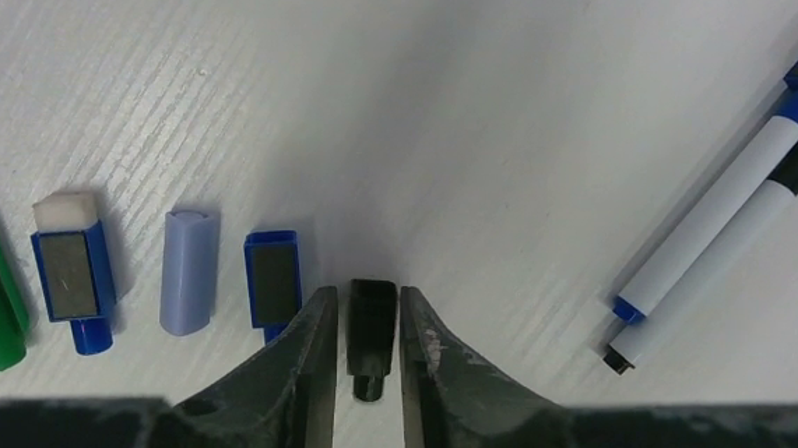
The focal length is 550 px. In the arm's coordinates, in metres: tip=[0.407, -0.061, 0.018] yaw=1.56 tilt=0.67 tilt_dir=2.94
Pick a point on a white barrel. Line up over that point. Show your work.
White barrel: pixel (773, 198)
Where the gripper would land: (367, 299)
Error right in the image ~ 0.117 m
Error up in the image ~ 0.025 m
Image right, in the arm's axes = (cos(yaw), sin(yaw)) = (cos(1.56), sin(1.56)) = (0.011, 1.000)
Image up, in the arm's axes = (-sin(yaw), cos(yaw)) = (-1.000, 0.011)
Move = error right * image right + error up * image up = 0.117 * (0.011, 1.000) + 0.025 * (-1.000, 0.011) = (-0.024, 0.117) m
Target = tip + move = (0.407, -0.061) + (-0.024, 0.117) = (0.383, 0.056) m
Length of the move = sqrt((-0.024)**2 + 0.117**2) = 0.119 m
Lined up already (within 0.02 m)? 0.119 >= 0.02, so no
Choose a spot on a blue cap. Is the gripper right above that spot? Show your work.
Blue cap: pixel (192, 230)
Where the gripper would land: (367, 299)
Error right in the image ~ -0.043 m
Error up in the image ~ 0.023 m
Image right, in the arm's axes = (cos(yaw), sin(yaw)) = (cos(1.56), sin(1.56)) = (0.011, 1.000)
Image up, in the arm's axes = (-sin(yaw), cos(yaw)) = (-1.000, 0.011)
Move = error right * image right + error up * image up = -0.043 * (0.011, 1.000) + 0.023 * (-1.000, 0.011) = (-0.023, -0.043) m
Target = tip + move = (0.407, -0.061) + (-0.023, -0.043) = (0.384, -0.104) m
Length of the move = sqrt((-0.023)**2 + (-0.043)**2) = 0.049 m
Lined up (within 0.02 m)? 0.049 >= 0.02, so no
